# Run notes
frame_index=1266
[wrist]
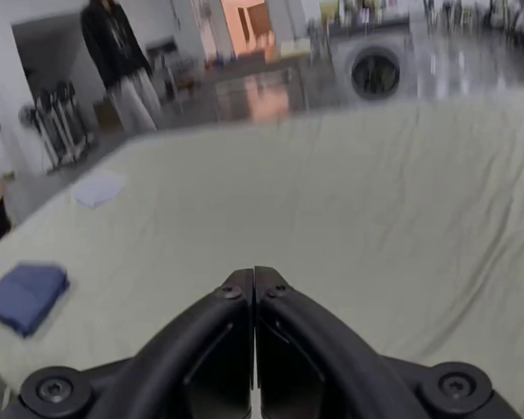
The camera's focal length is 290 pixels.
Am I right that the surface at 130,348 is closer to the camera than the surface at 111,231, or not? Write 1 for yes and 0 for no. 1
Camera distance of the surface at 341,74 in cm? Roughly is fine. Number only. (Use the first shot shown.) 179
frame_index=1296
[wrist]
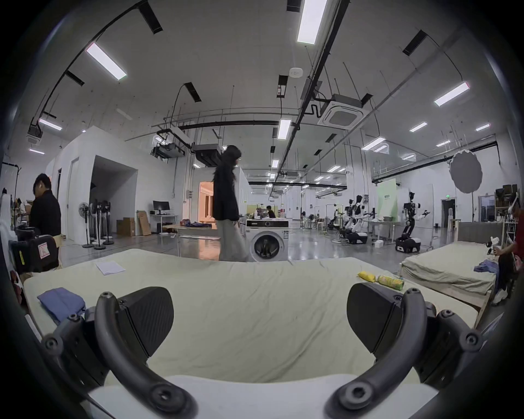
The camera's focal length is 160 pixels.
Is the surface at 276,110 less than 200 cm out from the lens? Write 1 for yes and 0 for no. 0
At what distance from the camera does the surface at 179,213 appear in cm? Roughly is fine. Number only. 619
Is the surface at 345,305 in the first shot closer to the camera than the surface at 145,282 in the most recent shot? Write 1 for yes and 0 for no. 1
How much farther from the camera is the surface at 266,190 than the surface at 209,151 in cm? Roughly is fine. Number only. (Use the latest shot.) 269
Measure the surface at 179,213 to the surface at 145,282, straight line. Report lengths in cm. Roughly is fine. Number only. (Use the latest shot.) 639
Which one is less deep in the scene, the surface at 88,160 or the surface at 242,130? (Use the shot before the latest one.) surface at 242,130
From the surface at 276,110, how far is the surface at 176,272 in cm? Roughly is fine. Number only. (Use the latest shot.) 677
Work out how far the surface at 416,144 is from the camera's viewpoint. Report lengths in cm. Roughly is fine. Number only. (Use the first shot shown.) 68
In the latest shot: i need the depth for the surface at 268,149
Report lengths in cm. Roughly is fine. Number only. 882
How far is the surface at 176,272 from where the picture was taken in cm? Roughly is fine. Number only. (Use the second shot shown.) 79
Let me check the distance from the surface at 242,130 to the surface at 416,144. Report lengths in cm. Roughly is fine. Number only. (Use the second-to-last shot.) 67
